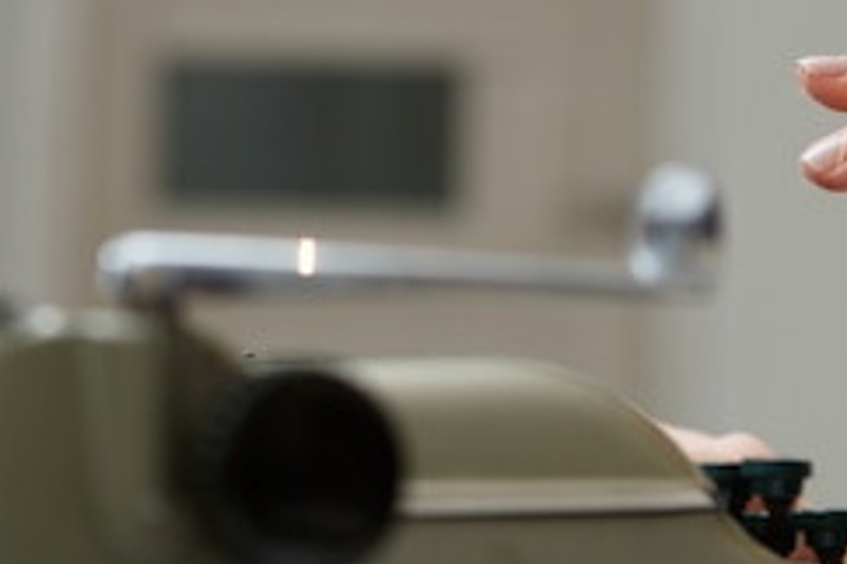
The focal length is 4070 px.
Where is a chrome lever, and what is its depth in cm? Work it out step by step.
Pixel: (358, 264)
Edge pixels: (99, 278), (715, 243)
Size in the image = √((715 − 99)² + (278 − 243)²) = 617 px
True size ≈ 10.9 cm
Depth = focal length × true size ÷ size in the image = 4070 × 10.9 ÷ 617 = 71.9 cm
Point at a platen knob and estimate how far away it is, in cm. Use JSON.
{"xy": [295, 474], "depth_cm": 71.1}
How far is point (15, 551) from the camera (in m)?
0.698
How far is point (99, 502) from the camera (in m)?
0.701
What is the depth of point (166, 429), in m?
0.705
